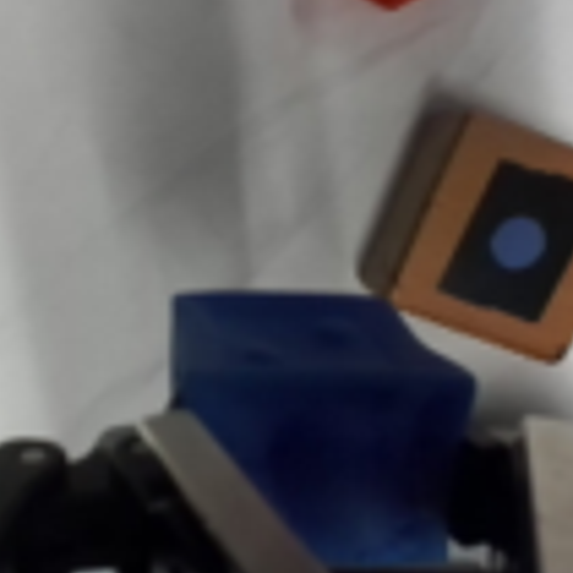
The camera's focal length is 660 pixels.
<question>Let me know the depth of the blue cube @ [319, 433]. Report lengths in inches. Round it.</question>
<answer>5 inches</answer>
<question>Find the real distance, not the image one, between the blue cube @ [319, 433] and the point at [13, 106]. Report lengths in inches. Round it.</question>
<answer>9 inches</answer>
<question>Q: distance between the point at [537, 335] and the point at [286, 215], in inches? Round it.</question>
<answer>5 inches</answer>
<question>Depth estimate for the point at [406, 51], please. Report lengths in inches. Round it.</question>
<answer>12 inches</answer>
<question>checking depth order, the point at [2, 270] or the point at [297, 450] nearer the camera?</question>
<answer>The point at [297, 450]</answer>
